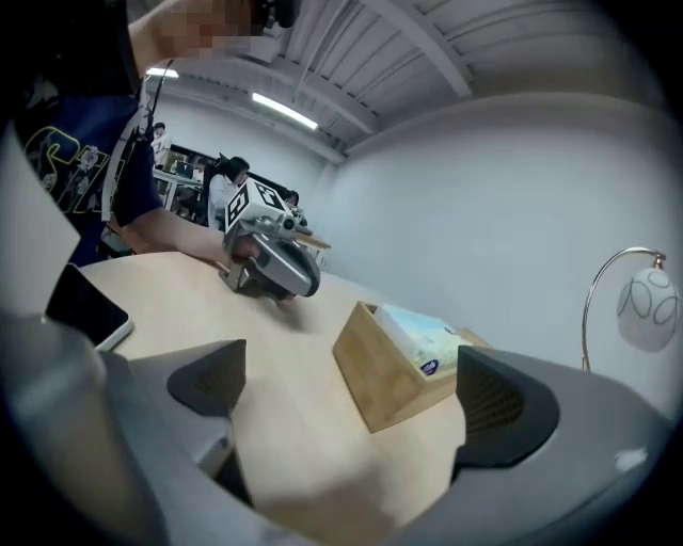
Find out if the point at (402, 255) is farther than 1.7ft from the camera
yes
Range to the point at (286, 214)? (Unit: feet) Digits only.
0.8
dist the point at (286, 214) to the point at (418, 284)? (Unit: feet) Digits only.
3.6
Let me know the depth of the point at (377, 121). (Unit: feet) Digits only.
6.6
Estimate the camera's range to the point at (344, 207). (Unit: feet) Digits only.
8.0
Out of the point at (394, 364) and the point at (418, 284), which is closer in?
point at (394, 364)
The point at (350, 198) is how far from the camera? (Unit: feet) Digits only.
7.7
